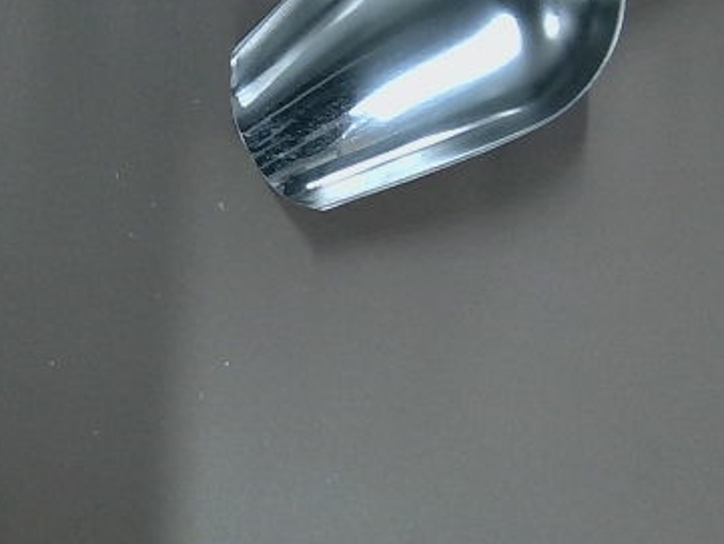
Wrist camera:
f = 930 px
**Measure the metal scoop at (438, 27) to the surface at (542, 512), straight line. In mm, please.**
195 mm

**distance from the surface at (175, 414) to the surface at (450, 292)? In mm, please.**
122 mm

**Range to the metal scoop at (438, 27)? In mm, please.**
353 mm

**Straight-line distance, the surface at (374, 452) to the surface at (494, 11)? In mm, please.**
176 mm

**Calculate the distance from the surface at (251, 272) to the surface at (420, 161). In mm, please.**
81 mm

